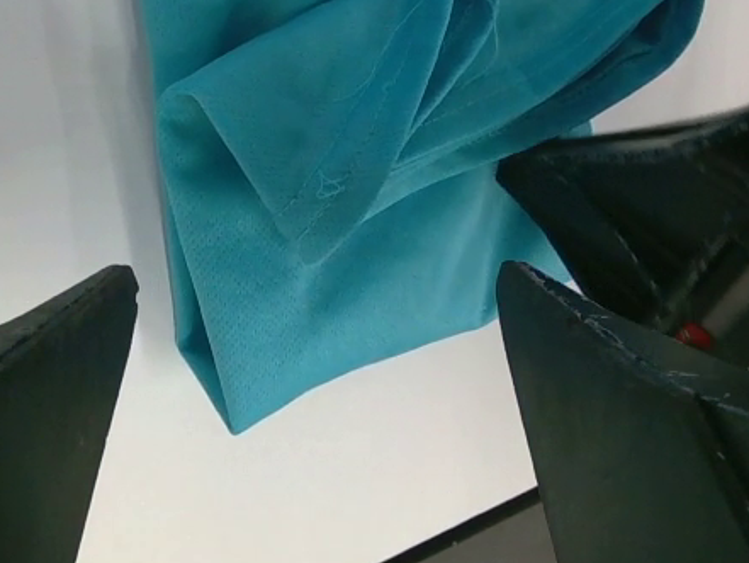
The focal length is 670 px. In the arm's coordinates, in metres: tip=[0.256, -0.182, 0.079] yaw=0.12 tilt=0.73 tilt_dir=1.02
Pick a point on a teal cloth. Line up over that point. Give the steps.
Teal cloth: at (386, 5)
Where the gripper would land: (243, 222)
Error right in the image ≈ 0.044 m
Error up in the image ≈ 0.056 m
Image right, in the arm's axes = (cos(yaw), sin(yaw)) = (cos(0.12), sin(0.12)) = (0.993, 0.120)
Image up, in the arm's axes = (-sin(yaw), cos(yaw)) = (-0.120, 0.993)
Move = error right * image right + error up * image up = 0.044 * (0.993, 0.120) + 0.056 * (-0.120, 0.993) = (0.037, 0.061) m
New position = tip + move = (0.256, -0.182) + (0.037, 0.061) = (0.293, -0.121) m
Distance to move = sqrt(0.037^2 + 0.061^2) = 0.071 m
Lined up to begin with (within 0.02 m)? 0.071 >= 0.02, so no
